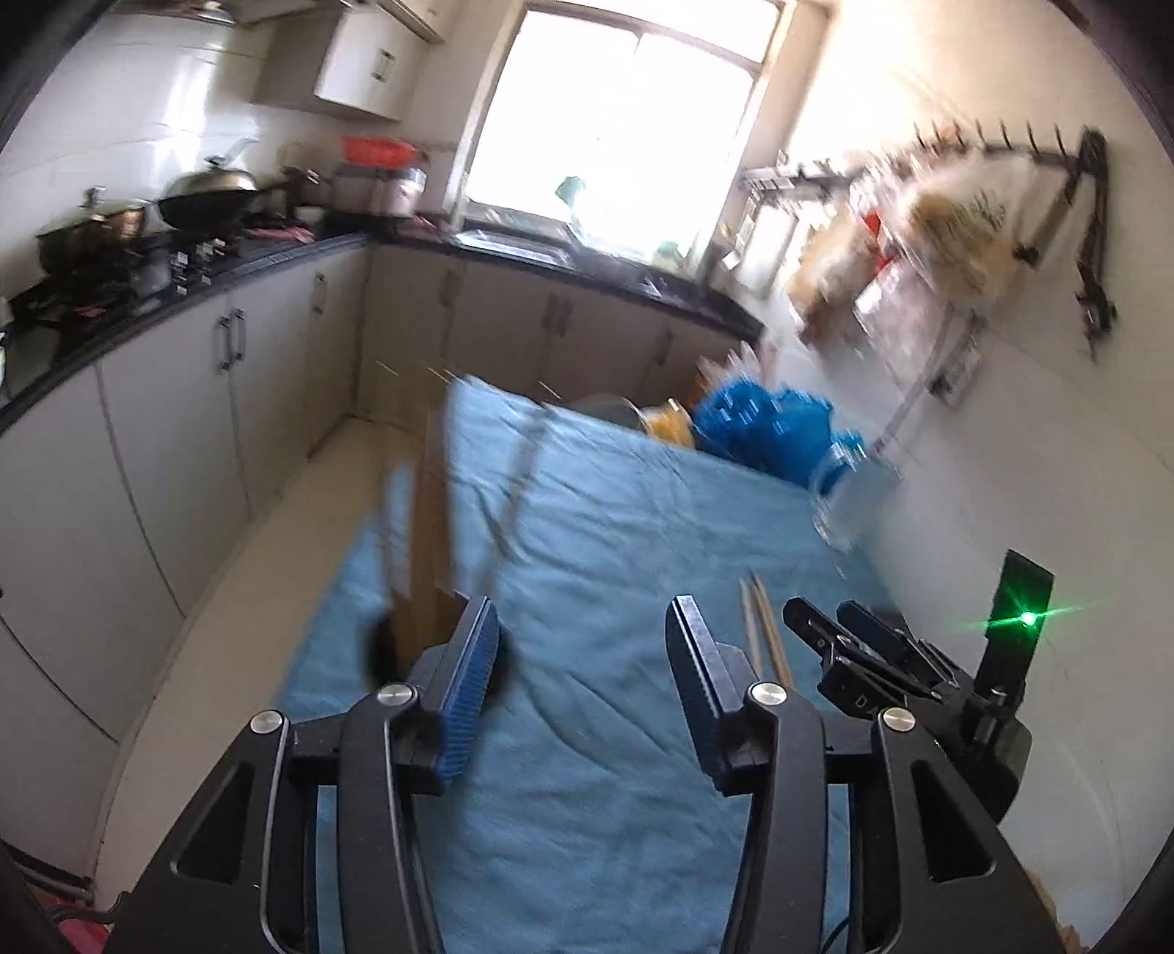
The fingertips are 7.8 in off the table.
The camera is 11.7 in above the table.
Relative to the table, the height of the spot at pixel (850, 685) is 7.0 in.
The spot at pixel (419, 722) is 8.4 in above the table.
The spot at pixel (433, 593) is 4.2 in above the table.
